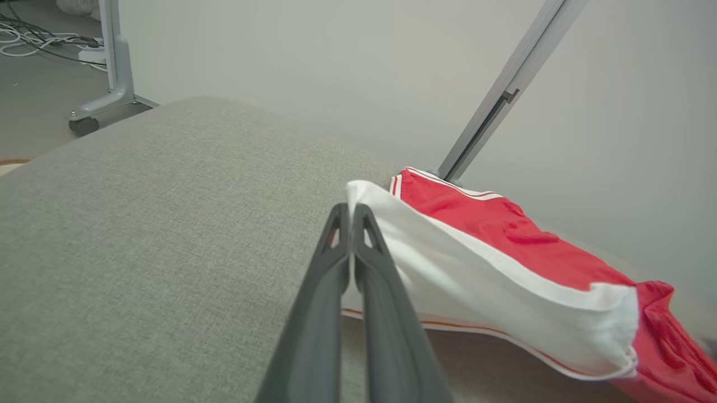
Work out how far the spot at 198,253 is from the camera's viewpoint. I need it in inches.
8.4 in

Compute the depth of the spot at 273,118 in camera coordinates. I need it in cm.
44.9 cm

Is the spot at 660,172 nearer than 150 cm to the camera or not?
Yes

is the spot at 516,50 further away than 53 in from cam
No

